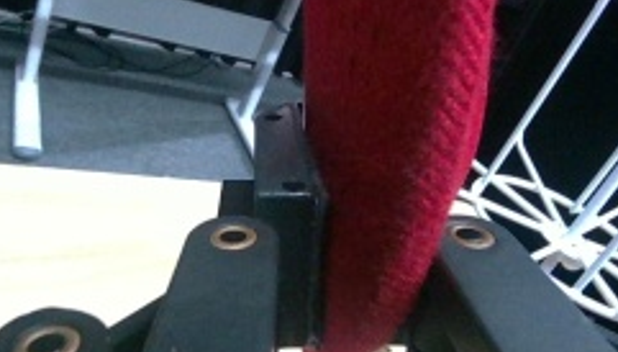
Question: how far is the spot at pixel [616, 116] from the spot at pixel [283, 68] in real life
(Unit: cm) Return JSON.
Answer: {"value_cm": 141}

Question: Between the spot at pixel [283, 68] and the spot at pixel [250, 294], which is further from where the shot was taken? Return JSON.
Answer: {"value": "spot at pixel [283, 68]"}

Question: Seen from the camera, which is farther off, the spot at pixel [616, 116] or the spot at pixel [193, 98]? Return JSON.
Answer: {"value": "spot at pixel [193, 98]"}

